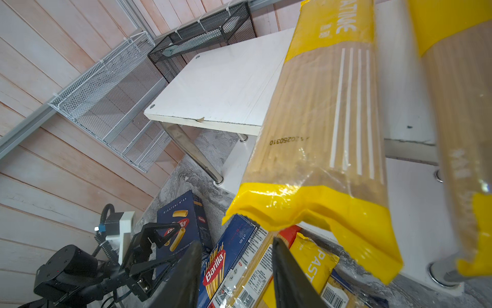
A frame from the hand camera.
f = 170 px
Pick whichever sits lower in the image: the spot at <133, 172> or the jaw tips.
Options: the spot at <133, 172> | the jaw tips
the jaw tips

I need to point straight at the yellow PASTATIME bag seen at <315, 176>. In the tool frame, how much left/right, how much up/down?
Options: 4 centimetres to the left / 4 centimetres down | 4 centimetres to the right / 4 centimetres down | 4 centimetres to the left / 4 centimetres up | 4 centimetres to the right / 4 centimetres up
4 centimetres to the right / 4 centimetres up

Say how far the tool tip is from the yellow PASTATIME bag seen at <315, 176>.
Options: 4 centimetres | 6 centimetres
6 centimetres

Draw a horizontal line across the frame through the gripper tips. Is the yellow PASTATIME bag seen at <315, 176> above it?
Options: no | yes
yes

